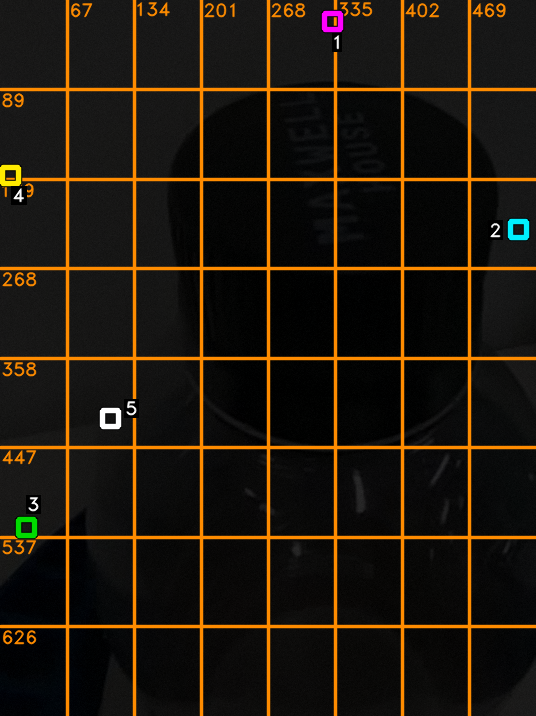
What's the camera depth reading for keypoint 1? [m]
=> about 0.180 metres
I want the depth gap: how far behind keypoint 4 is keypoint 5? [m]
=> about 0.082 metres
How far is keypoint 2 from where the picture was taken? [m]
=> about 0.249 metres
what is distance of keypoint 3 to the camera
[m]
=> about 0.249 metres
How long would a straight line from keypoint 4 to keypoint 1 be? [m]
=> about 0.096 metres
